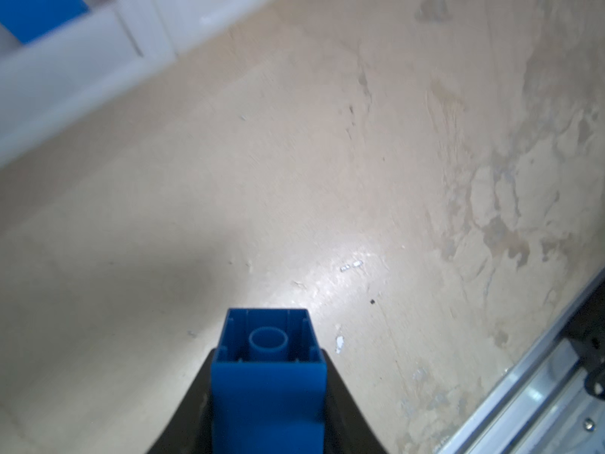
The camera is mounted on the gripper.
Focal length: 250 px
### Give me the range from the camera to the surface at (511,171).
~22.5 cm

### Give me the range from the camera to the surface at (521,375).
~22.6 cm

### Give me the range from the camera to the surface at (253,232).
~16.0 cm

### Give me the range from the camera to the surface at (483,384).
~21.5 cm

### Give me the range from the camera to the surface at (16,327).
~11.9 cm

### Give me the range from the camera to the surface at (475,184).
~21.4 cm

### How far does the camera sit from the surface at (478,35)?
~21.6 cm

